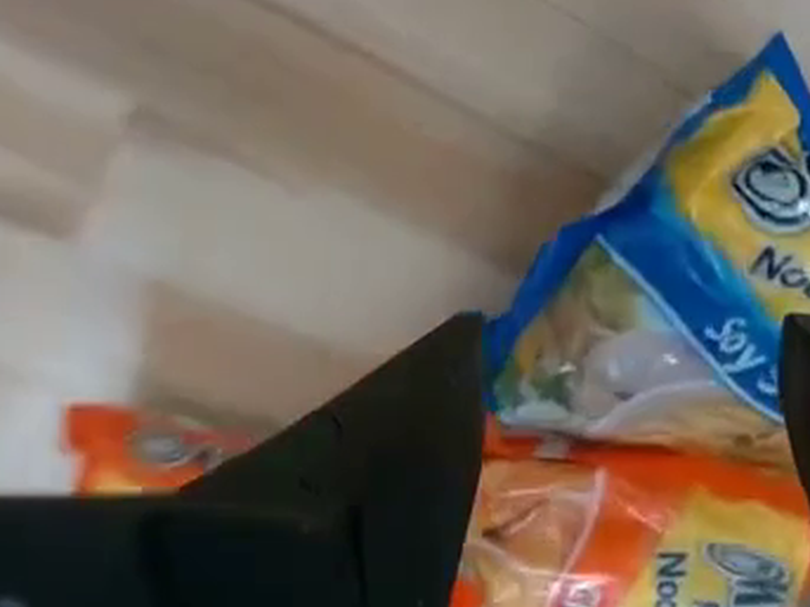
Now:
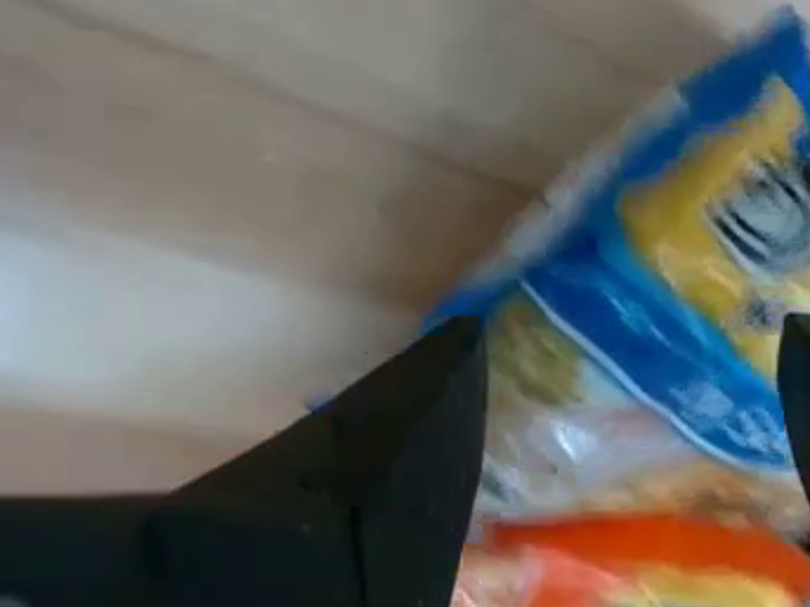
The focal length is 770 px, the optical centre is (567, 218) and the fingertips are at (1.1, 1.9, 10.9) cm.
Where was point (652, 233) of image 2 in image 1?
[686, 192]
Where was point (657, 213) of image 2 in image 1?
[689, 177]
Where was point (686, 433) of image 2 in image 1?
[722, 376]
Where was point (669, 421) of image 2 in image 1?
[709, 363]
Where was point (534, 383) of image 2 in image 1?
[604, 314]
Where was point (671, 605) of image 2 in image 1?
[712, 535]
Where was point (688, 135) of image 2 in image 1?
[708, 119]
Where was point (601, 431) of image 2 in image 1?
[655, 362]
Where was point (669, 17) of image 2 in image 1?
[714, 51]
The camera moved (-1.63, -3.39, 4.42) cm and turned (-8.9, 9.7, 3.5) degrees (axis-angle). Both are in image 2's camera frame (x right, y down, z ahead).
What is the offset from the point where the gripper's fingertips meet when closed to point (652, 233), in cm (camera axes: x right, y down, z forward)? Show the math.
Match in image 1: (686, 192)
Lens distortion: small
Without the rotation = (686, 192) rotated by (8.9, -9.7, -3.5) degrees = (550, 68)
Parallax in y = 68 − 233 = -165 px
Pixels from centre = 68 − 218 = -150 px
Depth = (focal length × move down − pixels from centre × move ahead) / parallax = (770 × (-3.39) − (-150) × 4.42) / (-165) = (-2610.3 − (-663)) / (-165) = -1947.3 / (-165) = 11.8 cm
Right of the camera = (x − centre x) × depth / focal length = (652 − 567) × 11.8 / 770 = 1.3 cm
Down from the camera = (y − centre y) × depth / focal length = (233 − 218) × 11.8 / 770 = 0.2 cm
From the fingertips = (right, down, depth) − fingertips = (1.3, 0.2, 11.8) − (1.1, 1.9, 10.9) = (0.2, -1.7, 0.9) cm
Between the fingers? maybe
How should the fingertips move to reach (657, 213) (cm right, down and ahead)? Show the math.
Match in image 1: (689, 177)
Lens distortion: small
Without the rotation = (689, 177) rotated by (8.9, -9.7, -3.5) degrees = (552, 53)
Parallax in y = 53 − 213 = -160 px
Pixels from centre = 53 − 218 = -165 px
Depth = (focal length × move down − pixels from centre × move ahead) / parallax = (770 × (-3.39) − (-165) × 4.42) / (-160) = (-2610.3 − (-729.3)) / (-160) = -1881 / (-160) = 11.8 cm
Right of the camera = (x − centre x) × depth / focal length = (657 − 567) × 11.8 / 770 = 1.4 cm
Down from the camera = (y − centre y) × depth / focal length = (213 − 218) × 11.8 / 770 = -0.1 cm
From the fingertips = (right, down, depth) − fingertips = (1.4, -0.1, 11.8) − (1.1, 1.9, 10.9) = (0.3, -2.0, 0.9) cm
Between the fingers? no
